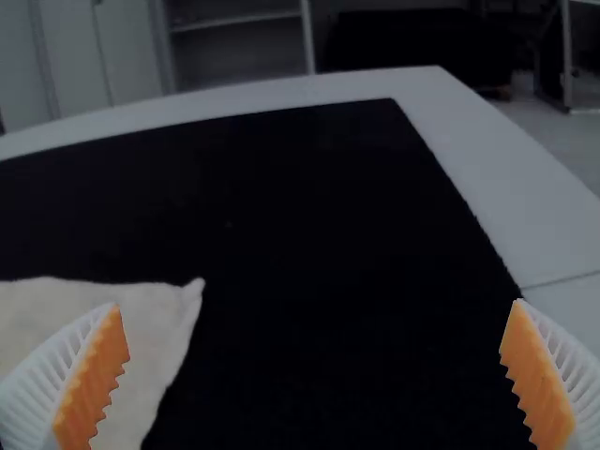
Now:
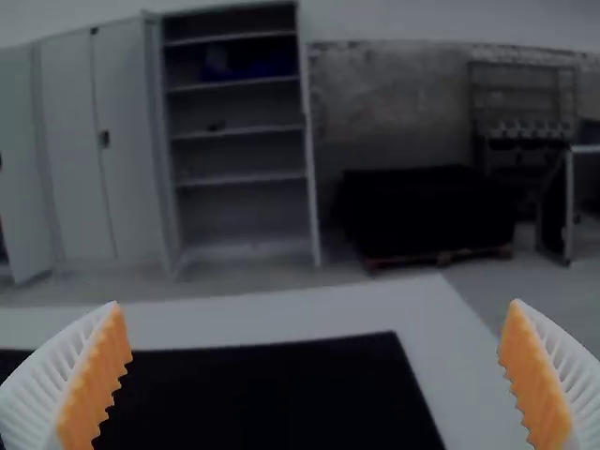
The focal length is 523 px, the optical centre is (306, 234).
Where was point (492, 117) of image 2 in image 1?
out of view
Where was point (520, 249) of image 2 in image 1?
[519, 93]
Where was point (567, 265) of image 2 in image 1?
[567, 113]
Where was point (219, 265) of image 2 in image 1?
hidden
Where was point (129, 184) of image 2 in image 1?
[124, 34]
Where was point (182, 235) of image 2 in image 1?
[178, 79]
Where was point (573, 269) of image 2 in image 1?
[573, 117]
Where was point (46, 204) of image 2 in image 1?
[41, 67]
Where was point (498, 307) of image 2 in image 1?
hidden
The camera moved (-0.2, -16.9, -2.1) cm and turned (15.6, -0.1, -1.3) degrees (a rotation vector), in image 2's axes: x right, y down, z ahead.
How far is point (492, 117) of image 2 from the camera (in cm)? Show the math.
Same point in image 1: out of view, so can't triangulate
Depth by eye ≈ 378.5 cm
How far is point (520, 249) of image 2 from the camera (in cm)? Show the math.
Same point in image 1: (519, 93)
Lens distortion: too large to triangulate
Depth by eye ≈ 341.4 cm
